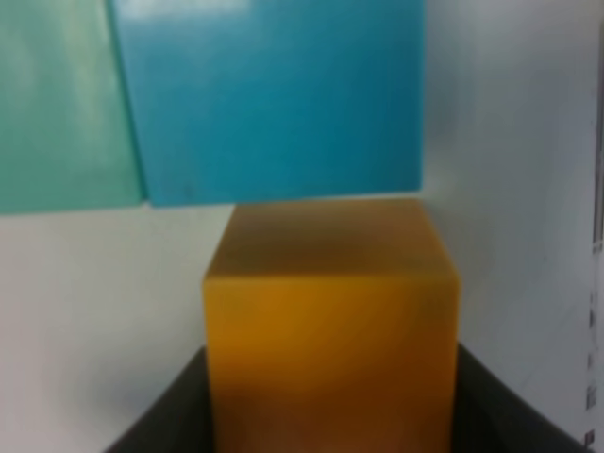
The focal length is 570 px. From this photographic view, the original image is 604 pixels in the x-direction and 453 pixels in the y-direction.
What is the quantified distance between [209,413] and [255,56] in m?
0.058

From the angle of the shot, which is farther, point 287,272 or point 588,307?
point 588,307

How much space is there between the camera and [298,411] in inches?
3.72

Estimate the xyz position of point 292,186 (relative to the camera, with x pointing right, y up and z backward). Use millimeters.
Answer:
(-2, 6, -82)

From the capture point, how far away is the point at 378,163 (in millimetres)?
80

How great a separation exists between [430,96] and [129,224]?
61 mm

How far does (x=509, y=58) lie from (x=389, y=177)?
39mm

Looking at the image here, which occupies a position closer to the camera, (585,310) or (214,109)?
(214,109)

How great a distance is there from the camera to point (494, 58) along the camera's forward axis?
0.331 feet

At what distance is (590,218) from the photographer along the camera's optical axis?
0.113 meters

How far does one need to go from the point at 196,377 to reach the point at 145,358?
0.66 inches

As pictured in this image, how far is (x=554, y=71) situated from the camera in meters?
0.103

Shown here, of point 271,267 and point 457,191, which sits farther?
point 457,191

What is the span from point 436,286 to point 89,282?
6.9 cm

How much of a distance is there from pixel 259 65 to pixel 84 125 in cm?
2.6

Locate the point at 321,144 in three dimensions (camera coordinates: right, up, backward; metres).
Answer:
(0.002, 0.011, -0.080)

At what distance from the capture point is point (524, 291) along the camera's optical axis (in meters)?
0.119

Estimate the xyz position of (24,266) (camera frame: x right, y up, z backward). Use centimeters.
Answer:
(-5.6, -0.8, -11.5)

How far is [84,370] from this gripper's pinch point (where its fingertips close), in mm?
50

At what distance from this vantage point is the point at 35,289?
4.61 inches

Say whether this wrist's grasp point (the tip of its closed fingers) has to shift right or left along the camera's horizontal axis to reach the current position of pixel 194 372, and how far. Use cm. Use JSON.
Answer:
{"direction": "left", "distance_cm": 2.1}

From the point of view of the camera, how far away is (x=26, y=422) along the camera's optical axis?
5.12 inches

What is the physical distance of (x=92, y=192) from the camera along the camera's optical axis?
85 mm

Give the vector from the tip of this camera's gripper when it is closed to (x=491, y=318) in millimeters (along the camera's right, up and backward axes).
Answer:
(37, 11, -1)
